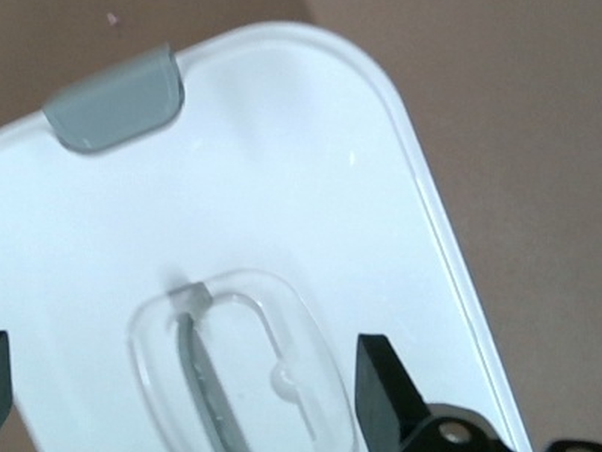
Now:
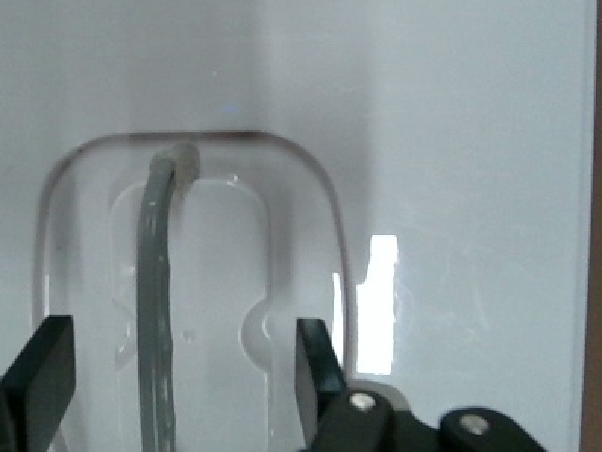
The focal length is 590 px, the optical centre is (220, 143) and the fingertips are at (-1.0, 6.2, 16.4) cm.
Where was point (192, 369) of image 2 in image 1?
[249, 415]
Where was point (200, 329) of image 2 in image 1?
[246, 391]
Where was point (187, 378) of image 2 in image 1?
[248, 421]
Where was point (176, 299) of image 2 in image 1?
[225, 379]
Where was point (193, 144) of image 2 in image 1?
[202, 287]
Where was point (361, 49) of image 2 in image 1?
[276, 205]
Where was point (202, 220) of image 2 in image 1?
[223, 328]
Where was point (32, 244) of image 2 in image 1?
[131, 371]
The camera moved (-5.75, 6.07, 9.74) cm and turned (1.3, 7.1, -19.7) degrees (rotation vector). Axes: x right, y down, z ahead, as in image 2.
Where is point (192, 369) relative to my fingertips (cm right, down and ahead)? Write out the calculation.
In image 1: (249, 415)
Lens distortion: small
Without the rotation = (249, 415) rotated by (-1.3, -7.1, 19.7) degrees = (79, 415)
Parallax in x = 79 - 192 = -113 px
Pixels from centre = 79 - 220 = -141 px
Depth = (focal length * move right - pixels from centre * move ahead) / parallax = (590 * (-5.75) - (-141) * 9.74) / (-113) = (-3392.5 - (-1373.34)) / (-113) = -2019.16 / (-113) = 17.9 cm
Right of the camera = (x - centre x) * depth / focal length = (192 - 220) * 17.9 / 590 = -0.8 cm
Down from the camera = (y - centre y) * depth / focal length = (369 - 143) * 17.9 / 590 = 6.9 cm
From the fingertips = (right, down, depth) - fingertips = (-0.8, 6.9, 17.9) - (-1.0, 6.2, 16.4) = (0.2, 0.7, 1.5) cm
Would closing now pinch that exact spot? maybe
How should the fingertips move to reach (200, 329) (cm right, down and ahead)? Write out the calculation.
In image 1: (246, 391)
Lens distortion: small
Without the rotation = (246, 391) rotated by (-1.3, -7.1, 19.7) degrees = (85, 391)
Parallax in x = 85 - 200 = -115 px
Pixels from centre = 85 - 220 = -135 px
Depth = (focal length * move right - pixels from centre * move ahead) / parallax = (590 * (-5.75) - (-135) * 9.74) / (-115) = (-3392.5 - (-1314.9)) / (-115) = -2077.6 / (-115) = 18.1 cm
Right of the camera = (x - centre x) * depth / focal length = (200 - 220) * 18.1 / 590 = -0.6 cm
Down from the camera = (y - centre y) * depth / focal length = (329 - 143) * 18.1 / 590 = 5.7 cm
From the fingertips = (right, down, depth) - fingertips = (-0.6, 5.7, 18.1) - (-1.0, 6.2, 16.4) = (0.4, -0.5, 1.7) cm
Would closing now pinch that exact spot? no
